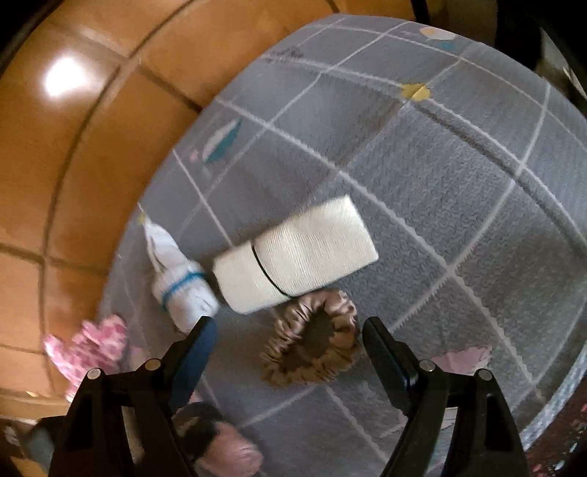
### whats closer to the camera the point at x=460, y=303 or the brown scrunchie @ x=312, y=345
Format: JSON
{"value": "point at x=460, y=303"}

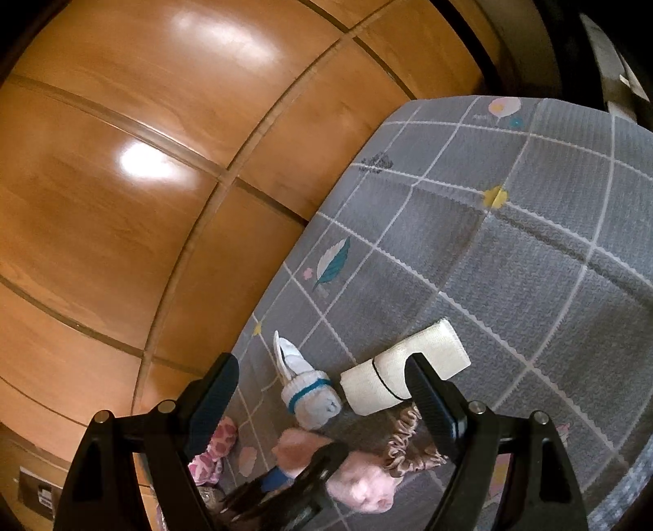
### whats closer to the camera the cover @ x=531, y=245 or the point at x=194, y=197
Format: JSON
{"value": "cover @ x=531, y=245"}

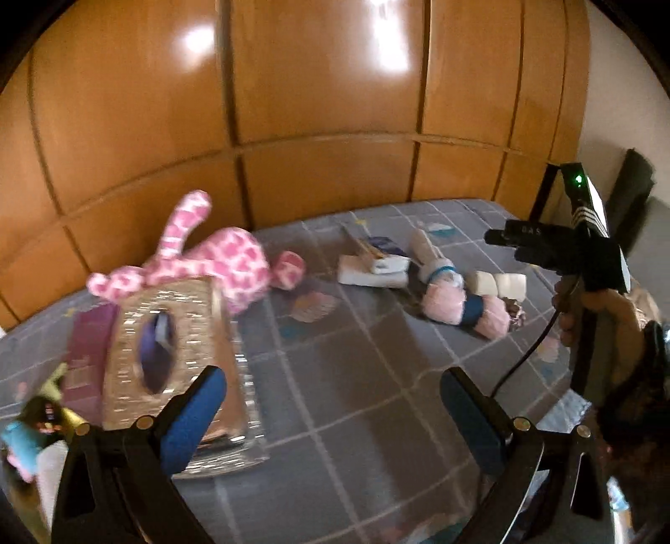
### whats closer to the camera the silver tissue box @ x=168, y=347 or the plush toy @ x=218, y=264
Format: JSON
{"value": "silver tissue box"}

